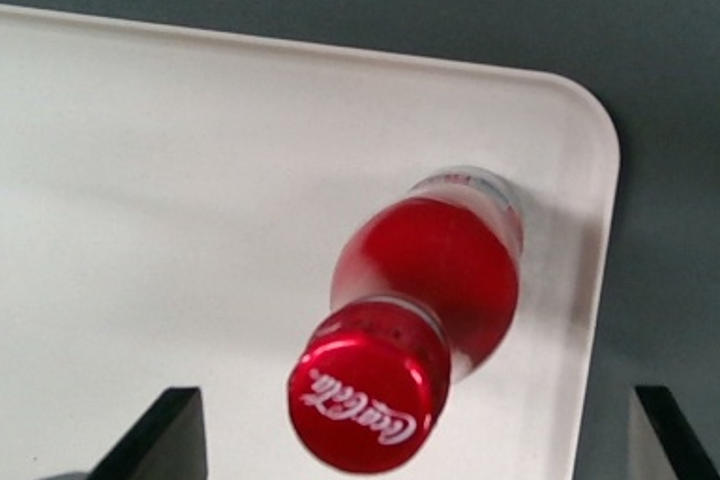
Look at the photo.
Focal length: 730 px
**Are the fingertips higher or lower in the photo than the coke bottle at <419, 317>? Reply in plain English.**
In the photo, the fingertips appear lower than the coke bottle at <419, 317>.

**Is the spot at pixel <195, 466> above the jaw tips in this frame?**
No.

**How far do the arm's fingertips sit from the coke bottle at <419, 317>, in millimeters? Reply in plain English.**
The distance from the fingertips to the coke bottle at <419, 317> is 19 millimeters.

